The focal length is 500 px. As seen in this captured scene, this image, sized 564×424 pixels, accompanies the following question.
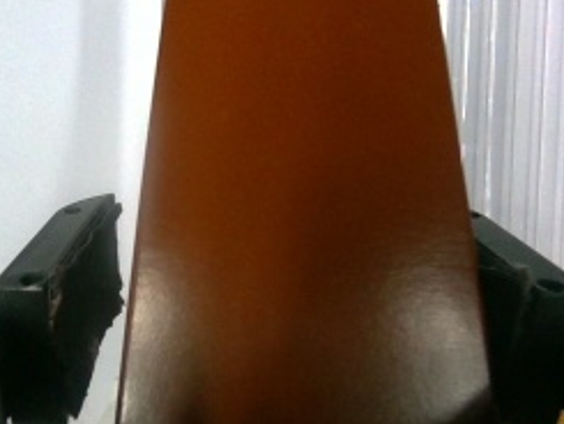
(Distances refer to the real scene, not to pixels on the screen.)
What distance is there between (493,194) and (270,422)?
165 millimetres

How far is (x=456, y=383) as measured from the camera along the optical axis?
7.2cm

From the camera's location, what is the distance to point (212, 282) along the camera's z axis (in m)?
0.069

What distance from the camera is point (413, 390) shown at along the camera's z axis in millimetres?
71

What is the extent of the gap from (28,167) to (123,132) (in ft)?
0.126

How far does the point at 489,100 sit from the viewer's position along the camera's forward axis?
0.671 feet

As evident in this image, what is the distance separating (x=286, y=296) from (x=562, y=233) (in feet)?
0.583

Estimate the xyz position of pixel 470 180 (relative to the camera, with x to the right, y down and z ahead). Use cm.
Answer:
(7.2, -1.2, 20.5)

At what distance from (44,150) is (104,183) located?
26 mm

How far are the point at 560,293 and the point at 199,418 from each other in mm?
52

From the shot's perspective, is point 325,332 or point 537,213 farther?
point 537,213

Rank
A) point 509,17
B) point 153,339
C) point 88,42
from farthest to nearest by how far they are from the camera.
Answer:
point 509,17
point 88,42
point 153,339

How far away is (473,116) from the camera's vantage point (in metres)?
0.204

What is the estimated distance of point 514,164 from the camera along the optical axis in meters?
0.207

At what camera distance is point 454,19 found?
0.201 metres

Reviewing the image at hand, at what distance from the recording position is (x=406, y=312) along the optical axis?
2.82 inches

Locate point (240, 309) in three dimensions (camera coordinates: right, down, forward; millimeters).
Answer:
(-6, 13, 69)

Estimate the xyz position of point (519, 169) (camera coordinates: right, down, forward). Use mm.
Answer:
(91, -17, 207)

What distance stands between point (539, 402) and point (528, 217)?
0.146 m

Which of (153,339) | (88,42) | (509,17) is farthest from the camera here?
(509,17)

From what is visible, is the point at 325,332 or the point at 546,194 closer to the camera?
the point at 325,332

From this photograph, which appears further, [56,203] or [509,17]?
[509,17]

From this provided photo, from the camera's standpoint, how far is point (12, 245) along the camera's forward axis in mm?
179
